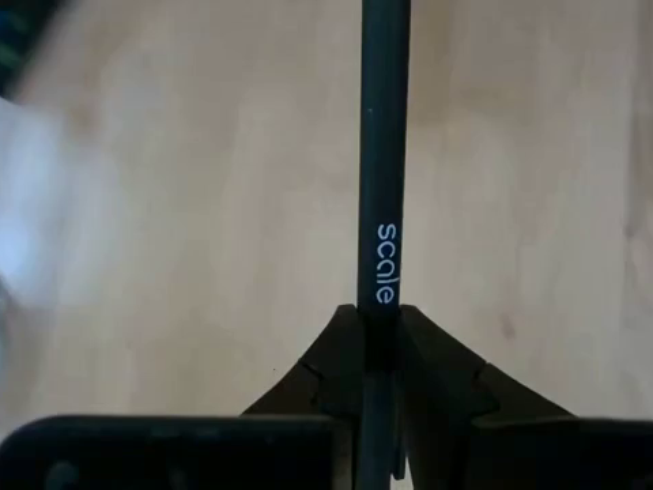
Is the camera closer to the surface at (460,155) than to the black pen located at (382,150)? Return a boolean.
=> false
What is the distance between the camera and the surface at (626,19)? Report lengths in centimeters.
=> approximately 23.6 cm
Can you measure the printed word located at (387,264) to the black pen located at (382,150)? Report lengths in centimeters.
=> approximately 2.4 cm
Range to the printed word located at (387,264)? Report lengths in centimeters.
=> approximately 9.4 cm
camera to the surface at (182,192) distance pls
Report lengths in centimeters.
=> approximately 31.1 cm
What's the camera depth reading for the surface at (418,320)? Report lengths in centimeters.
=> approximately 9.3 cm
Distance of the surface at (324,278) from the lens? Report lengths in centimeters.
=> approximately 26.4 cm
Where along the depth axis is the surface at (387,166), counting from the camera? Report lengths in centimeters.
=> approximately 9.1 cm
